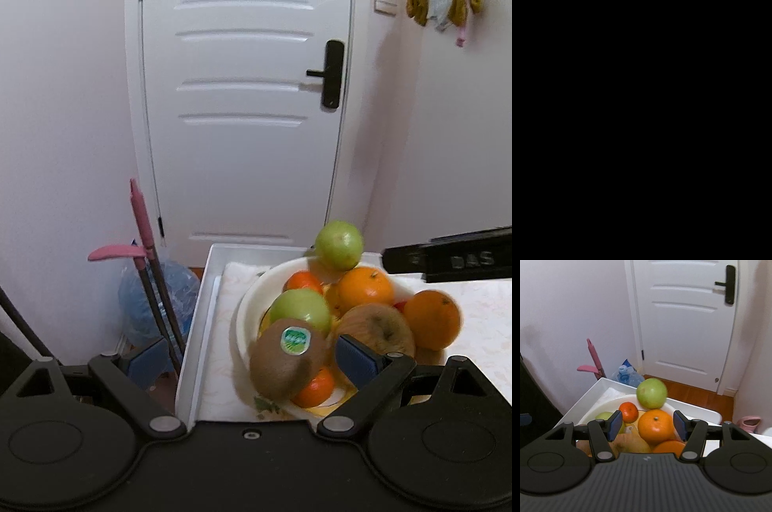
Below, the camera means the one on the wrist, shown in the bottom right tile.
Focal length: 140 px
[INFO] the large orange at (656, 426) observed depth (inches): 8.3
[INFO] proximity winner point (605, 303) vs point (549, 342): point (549, 342)
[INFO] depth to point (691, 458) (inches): 2.2
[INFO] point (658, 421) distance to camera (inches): 8.4
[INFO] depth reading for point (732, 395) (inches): 46.3
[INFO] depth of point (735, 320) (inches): 29.9
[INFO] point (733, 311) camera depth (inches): 28.6
